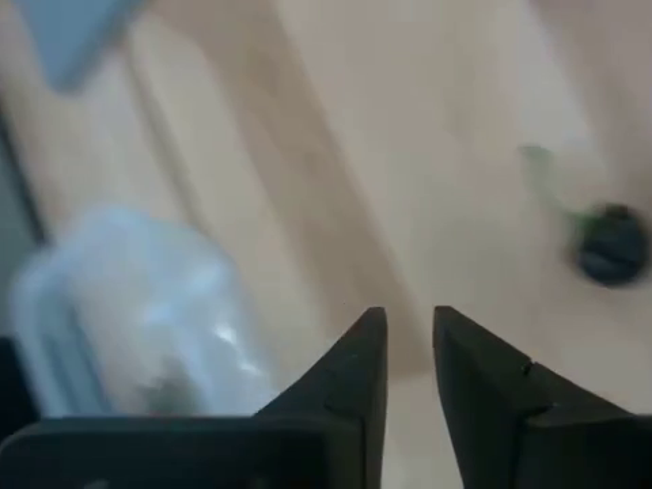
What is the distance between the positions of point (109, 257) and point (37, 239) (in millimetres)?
79

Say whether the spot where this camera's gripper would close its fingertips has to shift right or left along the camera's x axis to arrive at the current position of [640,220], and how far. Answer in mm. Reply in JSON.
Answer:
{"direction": "right", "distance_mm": 69}

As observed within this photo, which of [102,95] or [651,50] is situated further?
[102,95]

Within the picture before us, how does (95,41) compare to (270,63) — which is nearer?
(270,63)

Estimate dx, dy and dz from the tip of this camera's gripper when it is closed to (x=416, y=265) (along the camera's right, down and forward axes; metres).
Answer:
(0.015, -0.011, 0.063)

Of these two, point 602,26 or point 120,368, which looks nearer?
point 602,26

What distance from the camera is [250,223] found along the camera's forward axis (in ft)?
0.700

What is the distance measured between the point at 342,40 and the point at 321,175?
0.055 meters

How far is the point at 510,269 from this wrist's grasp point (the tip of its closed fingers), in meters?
0.063

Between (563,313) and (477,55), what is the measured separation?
0.094 meters

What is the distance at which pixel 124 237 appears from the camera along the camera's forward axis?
0.873 feet

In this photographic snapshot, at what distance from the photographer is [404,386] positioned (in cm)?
17.8

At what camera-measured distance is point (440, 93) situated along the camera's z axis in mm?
158

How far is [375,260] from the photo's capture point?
179mm

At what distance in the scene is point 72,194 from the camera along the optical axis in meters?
0.289

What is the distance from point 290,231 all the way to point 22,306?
23.2 cm

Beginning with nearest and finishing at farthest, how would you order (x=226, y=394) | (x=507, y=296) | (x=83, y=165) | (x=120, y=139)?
(x=507, y=296) < (x=226, y=394) < (x=120, y=139) < (x=83, y=165)

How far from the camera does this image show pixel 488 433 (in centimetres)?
6.7

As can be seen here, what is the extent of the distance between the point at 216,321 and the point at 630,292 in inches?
7.30

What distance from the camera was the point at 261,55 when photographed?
0.199m

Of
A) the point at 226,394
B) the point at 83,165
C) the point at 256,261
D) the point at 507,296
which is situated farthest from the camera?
the point at 83,165

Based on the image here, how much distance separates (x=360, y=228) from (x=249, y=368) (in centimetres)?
9.6

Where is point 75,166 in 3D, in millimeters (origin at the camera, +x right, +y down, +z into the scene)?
(-152, -48, 284)

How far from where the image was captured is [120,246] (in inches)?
10.61

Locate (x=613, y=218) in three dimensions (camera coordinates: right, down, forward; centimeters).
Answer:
(8.4, -0.8, 12.1)

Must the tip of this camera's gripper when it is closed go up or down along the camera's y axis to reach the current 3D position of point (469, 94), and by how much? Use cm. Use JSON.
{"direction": "up", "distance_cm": 7.3}

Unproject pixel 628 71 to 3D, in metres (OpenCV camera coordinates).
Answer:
(0.092, -0.053, 0.126)
